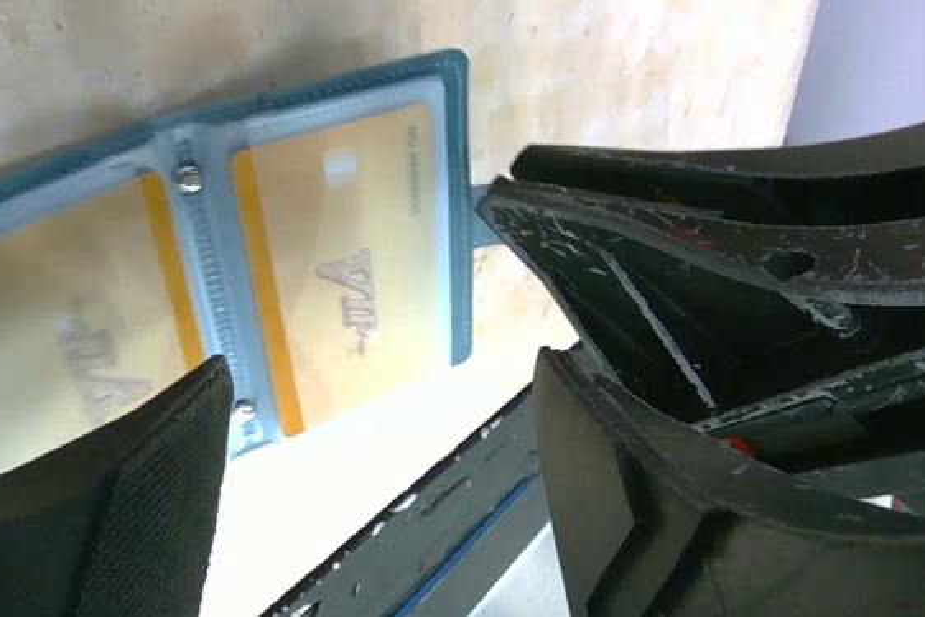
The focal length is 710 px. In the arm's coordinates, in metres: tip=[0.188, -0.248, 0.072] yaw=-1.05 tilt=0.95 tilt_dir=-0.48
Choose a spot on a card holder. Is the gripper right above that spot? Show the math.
Card holder: at (244, 231)
Spot straight below the gripper: (252, 306)
Error right in the picture ≈ 0.000 m
Error up in the picture ≈ 0.020 m
Picture right, in the arm's axes = (cos(yaw), sin(yaw)) = (cos(-1.05), sin(-1.05)) = (0.498, -0.867)
Picture up, in the arm's axes = (-sin(yaw), cos(yaw)) = (0.867, 0.498)
Move = error right · picture right + error up · picture up = 0.000 · (0.498, -0.867) + 0.020 · (0.867, 0.498) = (0.017, 0.010) m
Goal = tip + move = (0.188, -0.248) + (0.017, 0.010) = (0.205, -0.238) m
Length of the move = √(0.017² + 0.010²) = 0.01972 m
Lined up (within 0.02 m)? 0.01972 < 0.02, so yes
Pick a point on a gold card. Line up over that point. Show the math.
Gold card: at (336, 186)
Spot straight below the gripper: (252, 306)
Error right in the picture ≈ 0.022 m
Error up in the picture ≈ 0.028 m
Picture right, in the arm's axes = (cos(yaw), sin(yaw)) = (cos(-1.05), sin(-1.05)) = (0.498, -0.867)
Picture up, in the arm's axes = (-sin(yaw), cos(yaw)) = (0.867, 0.498)
Move = error right · picture right + error up · picture up = 0.022 · (0.498, -0.867) + 0.028 · (0.867, 0.498) = (0.035, -0.005) m
Goal = tip + move = (0.188, -0.248) + (0.035, -0.005) = (0.223, -0.253) m
Length of the move = √(0.035² + (-0.005)²) = 0.035 m
Lined up before the move (within 0.02 m)? 0.035 ≥ 0.02, so no
